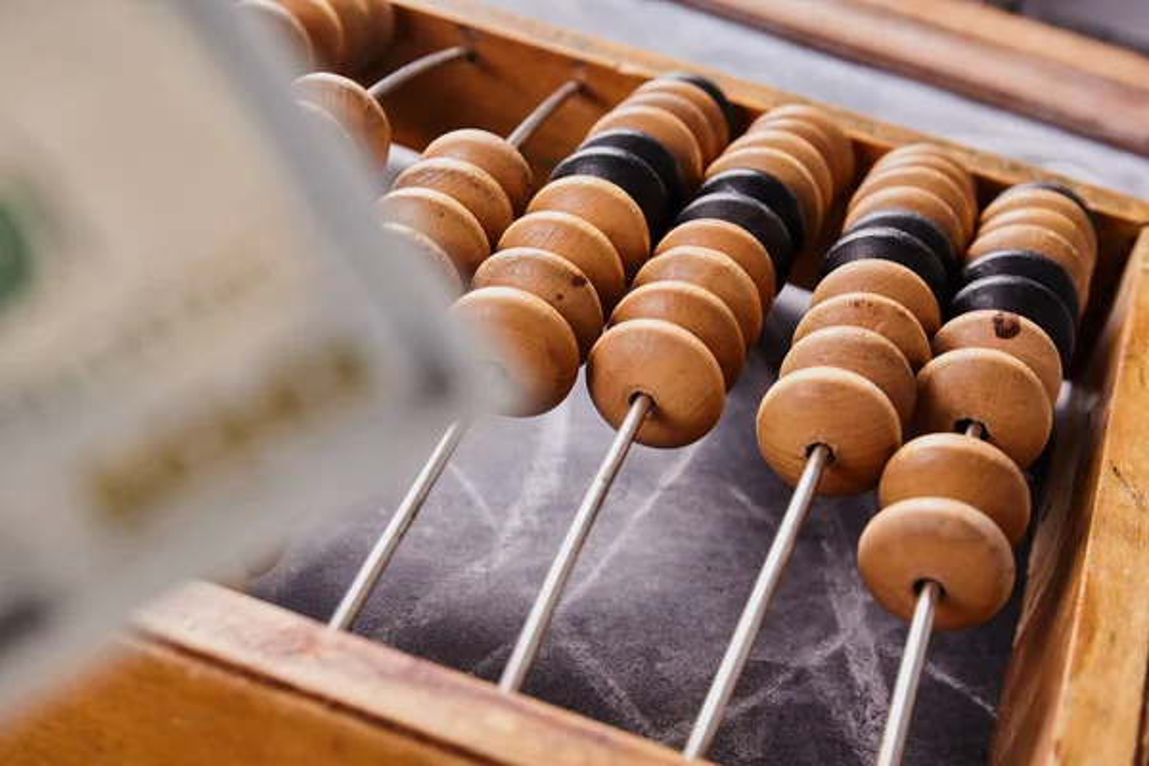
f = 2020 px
Q1. How much jaw opening does the light wood bead @ 937,560 require in centimetres?
A1. 2.6 cm.

Q2. As seen in the photo, which lies farther from the camera: the metal rod @ 757,606 or the row of beads @ 715,276?
A2. The row of beads.

Q3. Let me know whether the row of beads @ 715,276 exceeds 4 cm in width.
A3. No.

Q4. how wide would u say the metal rod @ 757,606 is
Use centimetres.
A4. 0.3 cm.

Q5. What is the maximum extent of the black bead @ 1021,305 in centimetres?
A5. 2.3 cm.

